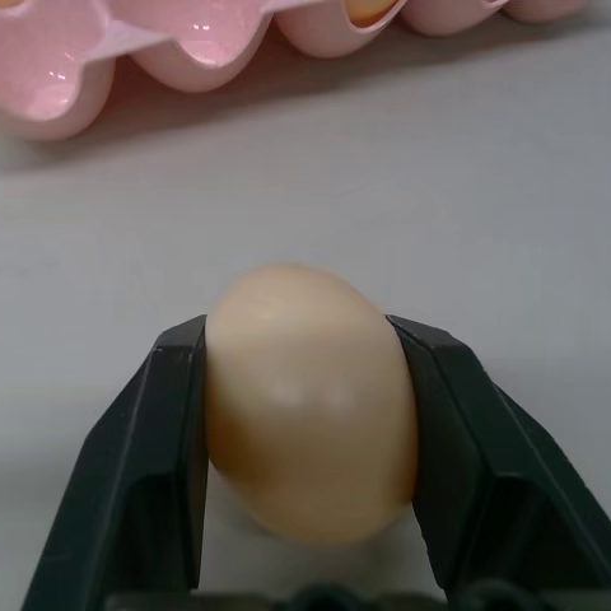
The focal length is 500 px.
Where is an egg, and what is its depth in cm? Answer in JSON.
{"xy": [312, 427], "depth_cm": 7.6}
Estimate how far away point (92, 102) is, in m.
0.14
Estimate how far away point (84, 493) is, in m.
0.06
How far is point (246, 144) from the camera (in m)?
0.15
